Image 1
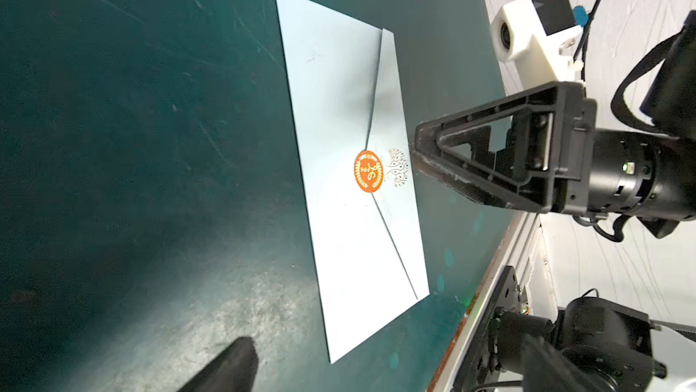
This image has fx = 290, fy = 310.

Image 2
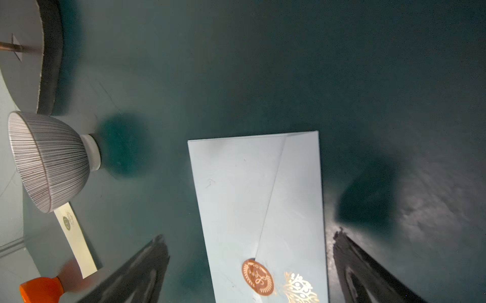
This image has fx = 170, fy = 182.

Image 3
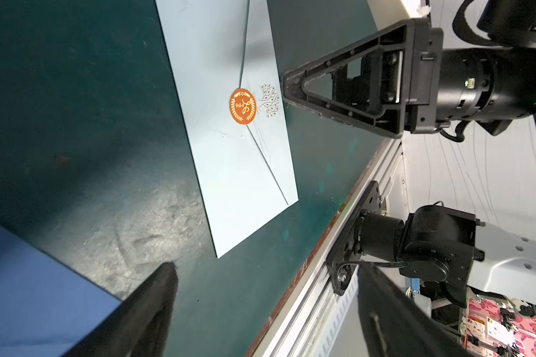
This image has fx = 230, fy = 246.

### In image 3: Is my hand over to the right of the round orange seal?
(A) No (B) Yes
(B)

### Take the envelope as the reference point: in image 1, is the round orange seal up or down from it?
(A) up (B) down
(B)

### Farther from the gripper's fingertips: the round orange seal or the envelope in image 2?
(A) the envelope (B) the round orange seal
(B)

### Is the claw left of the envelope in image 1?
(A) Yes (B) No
(B)

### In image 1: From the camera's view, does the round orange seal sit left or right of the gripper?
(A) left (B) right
(A)

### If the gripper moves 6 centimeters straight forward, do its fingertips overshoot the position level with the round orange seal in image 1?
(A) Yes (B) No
(B)

